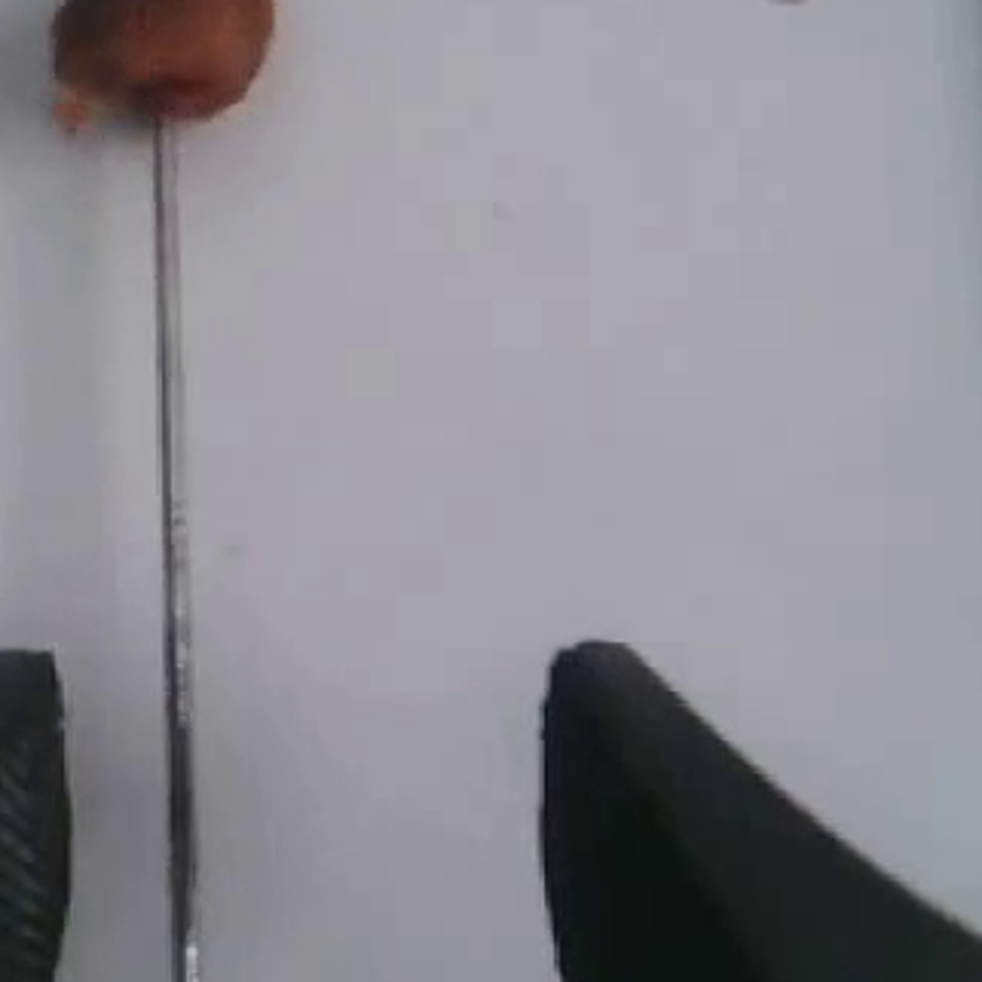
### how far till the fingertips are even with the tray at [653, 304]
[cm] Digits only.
5.6

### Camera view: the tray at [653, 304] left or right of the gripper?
right

